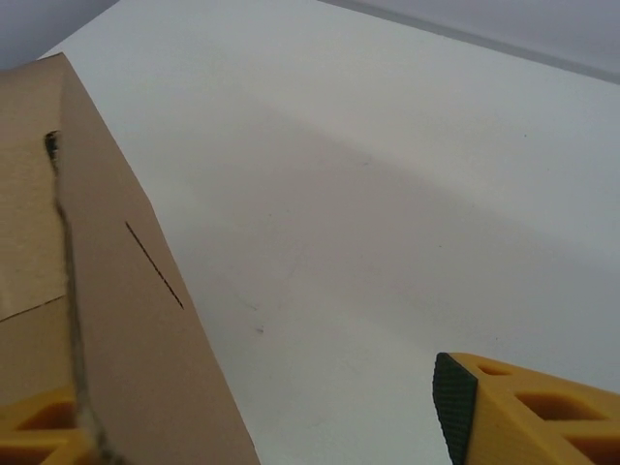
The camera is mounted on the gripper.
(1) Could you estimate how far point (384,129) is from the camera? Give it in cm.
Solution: around 42.3 centimetres
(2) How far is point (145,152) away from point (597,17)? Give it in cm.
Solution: around 51.9 centimetres
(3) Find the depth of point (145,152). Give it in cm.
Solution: around 44.8 centimetres
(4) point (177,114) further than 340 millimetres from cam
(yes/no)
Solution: yes
